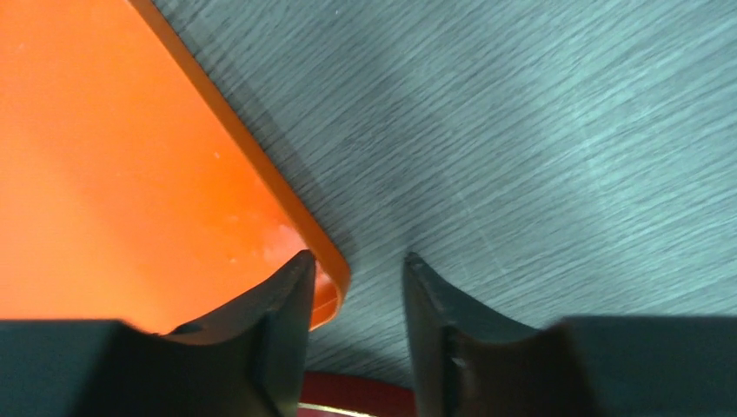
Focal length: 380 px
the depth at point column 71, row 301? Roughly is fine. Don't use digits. one hundred ninety-five millimetres
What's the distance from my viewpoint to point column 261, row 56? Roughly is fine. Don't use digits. one hundred thirty millimetres
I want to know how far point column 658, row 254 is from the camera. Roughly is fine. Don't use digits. one hundred thirty-two millimetres
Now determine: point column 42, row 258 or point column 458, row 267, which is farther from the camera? point column 42, row 258
